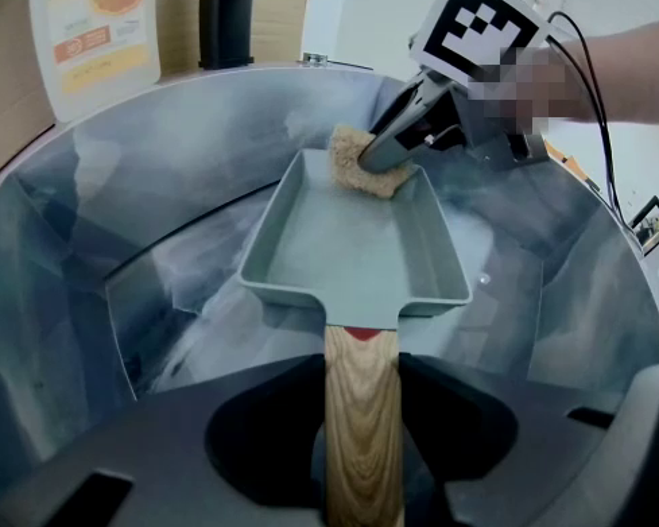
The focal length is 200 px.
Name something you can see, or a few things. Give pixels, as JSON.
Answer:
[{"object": "pan handle", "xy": [363, 495]}]

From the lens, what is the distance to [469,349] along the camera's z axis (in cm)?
13.5

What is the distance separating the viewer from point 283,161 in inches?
9.21

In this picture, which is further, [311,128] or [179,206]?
[311,128]

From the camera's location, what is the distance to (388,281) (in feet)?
0.57

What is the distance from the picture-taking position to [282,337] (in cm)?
14.2

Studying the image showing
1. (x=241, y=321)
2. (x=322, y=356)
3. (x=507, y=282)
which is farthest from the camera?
(x=507, y=282)

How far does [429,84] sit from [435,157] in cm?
15.4

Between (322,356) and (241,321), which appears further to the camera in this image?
(241,321)

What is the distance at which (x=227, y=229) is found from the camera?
0.20 metres

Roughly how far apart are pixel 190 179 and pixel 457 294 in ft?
0.83

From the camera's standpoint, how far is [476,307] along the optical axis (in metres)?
0.16

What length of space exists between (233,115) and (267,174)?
8.3 centimetres

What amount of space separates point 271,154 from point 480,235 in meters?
0.28

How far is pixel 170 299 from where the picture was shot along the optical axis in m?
0.15

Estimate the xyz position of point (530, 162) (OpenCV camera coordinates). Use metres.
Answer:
(0.176, -0.091, 0.117)

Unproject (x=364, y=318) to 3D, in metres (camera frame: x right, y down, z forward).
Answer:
(0.019, 0.031, 0.110)

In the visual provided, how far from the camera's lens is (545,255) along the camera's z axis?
19.1cm
